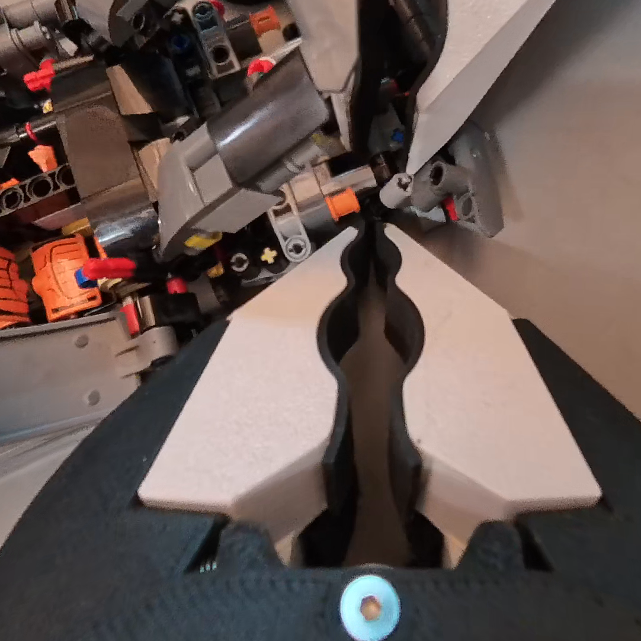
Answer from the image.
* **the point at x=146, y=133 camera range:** 12.0 cm
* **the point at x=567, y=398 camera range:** 7.5 cm
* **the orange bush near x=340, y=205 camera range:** 12.5 cm
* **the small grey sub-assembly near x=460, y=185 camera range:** 12.0 cm
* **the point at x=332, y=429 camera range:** 7.5 cm
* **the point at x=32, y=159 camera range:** 13.4 cm
